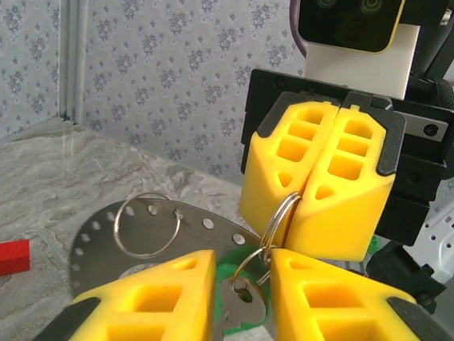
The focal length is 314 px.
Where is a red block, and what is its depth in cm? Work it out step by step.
Pixel: (1, 257)
Edges: (1, 243), (5, 275)
Size in the image = √((5 − 1)² + (275 − 243)²) = 32 px
Physical size ≈ 4.0 cm
Distance = focal length × physical size / size in the image = 314 × 4.0 / 32 = 39.2 cm
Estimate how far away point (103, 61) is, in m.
0.766
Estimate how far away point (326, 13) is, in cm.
13.5
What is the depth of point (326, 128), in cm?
11.9
